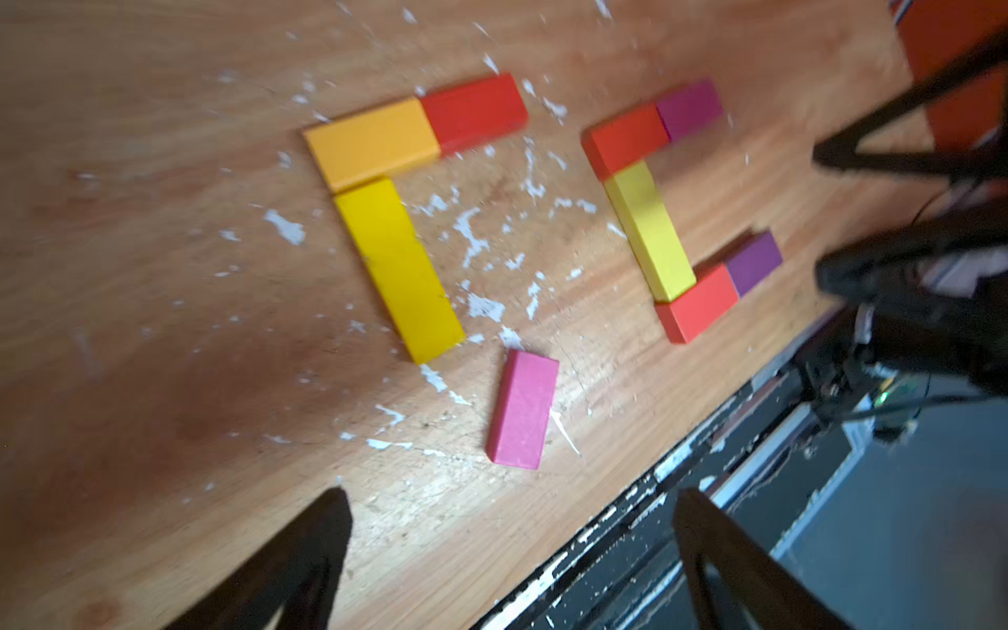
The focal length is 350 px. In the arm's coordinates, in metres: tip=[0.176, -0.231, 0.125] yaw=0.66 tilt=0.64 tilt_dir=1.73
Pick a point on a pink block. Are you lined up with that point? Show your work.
Pink block: pixel (516, 440)
Going straight down, the gripper lands at: (443, 416)
Error right in the picture ≈ 0.039 m
Error up in the picture ≈ -0.012 m
Picture right, in the arm's axes = (cos(yaw), sin(yaw)) = (cos(0.66), sin(0.66)) = (0.790, 0.613)
Picture up, in the arm's axes = (-sin(yaw), cos(yaw)) = (-0.613, 0.790)
Move = error right × picture right + error up × picture up = 0.039 × (0.790, 0.613) + (-0.012) × (-0.613, 0.790) = (0.038, 0.014) m
Target = tip + move = (0.176, -0.231) + (0.038, 0.014) = (0.214, -0.217) m
Distance to move = √(0.038² + 0.014²) = 0.040 m
Lined up (within 0.02 m)? 0.040 ≥ 0.02, so no
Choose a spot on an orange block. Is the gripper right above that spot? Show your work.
Orange block: pixel (621, 140)
Going straight down, the gripper lands at: (443, 416)
Error right in the picture ≈ 0.113 m
Error up in the picture ≈ 0.164 m
Picture right, in the arm's axes = (cos(yaw), sin(yaw)) = (cos(0.66), sin(0.66)) = (0.790, 0.613)
Picture up, in the arm's axes = (-sin(yaw), cos(yaw)) = (-0.613, 0.790)
Move = error right × picture right + error up × picture up = 0.113 × (0.790, 0.613) + 0.164 × (-0.613, 0.790) = (-0.011, 0.199) m
Target = tip + move = (0.176, -0.231) + (-0.011, 0.199) = (0.165, -0.032) m
Distance to move = √((-0.011)² + 0.199²) = 0.199 m
Lined up (within 0.02 m)? 0.199 ≥ 0.02, so no
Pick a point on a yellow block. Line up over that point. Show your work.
Yellow block: pixel (376, 217)
Going straight down, the gripper lands at: (443, 416)
Error right in the picture ≈ -0.038 m
Error up in the picture ≈ 0.099 m
Picture right, in the arm's axes = (cos(yaw), sin(yaw)) = (cos(0.66), sin(0.66)) = (0.790, 0.613)
Picture up, in the arm's axes = (-sin(yaw), cos(yaw)) = (-0.613, 0.790)
Move = error right × picture right + error up × picture up = -0.038 × (0.790, 0.613) + 0.099 × (-0.613, 0.790) = (-0.091, 0.055) m
Target = tip + move = (0.176, -0.231) + (-0.091, 0.055) = (0.085, -0.176) m
Distance to move = √((-0.091)² + 0.055²) = 0.106 m
Lined up before moving (within 0.02 m)? 0.106 ≥ 0.02, so no
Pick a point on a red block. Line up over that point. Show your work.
Red block: pixel (474, 112)
Going straight down, the gripper lands at: (443, 416)
Error right in the picture ≈ 0.013 m
Error up in the picture ≈ 0.162 m
Picture right, in the arm's axes = (cos(yaw), sin(yaw)) = (cos(0.66), sin(0.66)) = (0.790, 0.613)
Picture up, in the arm's axes = (-sin(yaw), cos(yaw)) = (-0.613, 0.790)
Move = error right × picture right + error up × picture up = 0.013 × (0.790, 0.613) + 0.162 × (-0.613, 0.790) = (-0.089, 0.136) m
Target = tip + move = (0.176, -0.231) + (-0.089, 0.136) = (0.087, -0.095) m
Distance to move = √((-0.089)² + 0.136²) = 0.163 m
Lined up before moving (within 0.02 m)? 0.163 ≥ 0.02, so no
